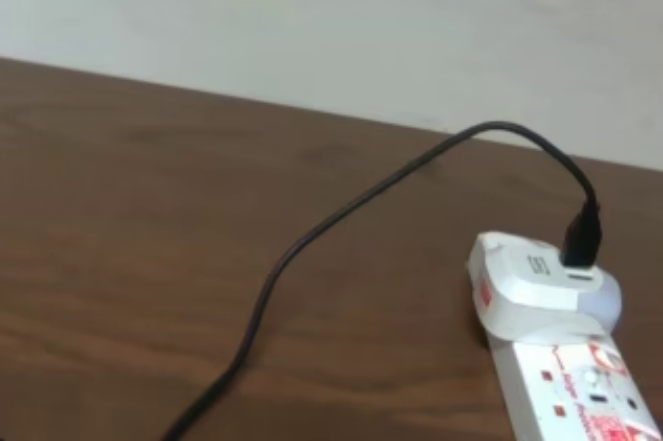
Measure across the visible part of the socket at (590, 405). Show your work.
Actual size: about 6.4 cm
Edges: (514, 428), (638, 392)
Size in pixels = sqrt((638 - 514)^2 + (428 - 392)^2) = 129 px
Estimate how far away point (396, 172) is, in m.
0.534
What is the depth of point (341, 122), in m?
0.608
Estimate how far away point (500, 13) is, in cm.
57.0
